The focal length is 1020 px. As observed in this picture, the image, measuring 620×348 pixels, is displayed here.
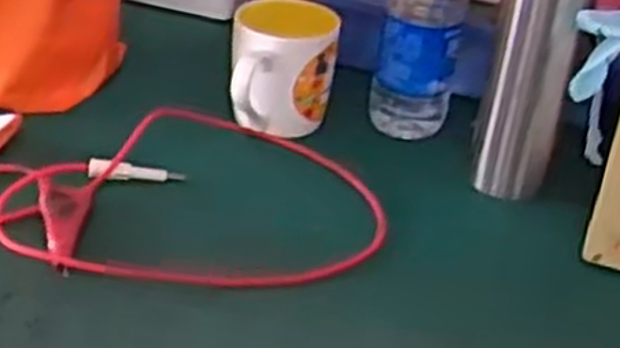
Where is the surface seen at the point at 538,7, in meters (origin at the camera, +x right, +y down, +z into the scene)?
(0.155, -0.114, 0.718)

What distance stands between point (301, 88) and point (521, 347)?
0.27 m

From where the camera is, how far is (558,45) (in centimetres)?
72.2

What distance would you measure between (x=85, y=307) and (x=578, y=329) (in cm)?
30.8

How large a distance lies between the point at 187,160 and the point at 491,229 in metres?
0.23

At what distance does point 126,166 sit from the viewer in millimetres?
741

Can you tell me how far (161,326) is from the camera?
1.953ft

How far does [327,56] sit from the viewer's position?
797 millimetres

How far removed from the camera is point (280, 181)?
2.511 feet

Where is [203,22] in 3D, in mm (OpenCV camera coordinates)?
(-102, -145, 973)

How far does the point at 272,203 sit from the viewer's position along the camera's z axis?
752mm

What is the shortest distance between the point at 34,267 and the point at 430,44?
0.35m

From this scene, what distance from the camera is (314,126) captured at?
83.2cm

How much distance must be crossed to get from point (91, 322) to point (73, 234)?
0.296ft

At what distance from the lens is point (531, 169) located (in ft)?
2.56

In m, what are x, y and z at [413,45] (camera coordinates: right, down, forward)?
(0.079, -0.100, 0.804)

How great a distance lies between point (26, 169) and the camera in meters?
0.72
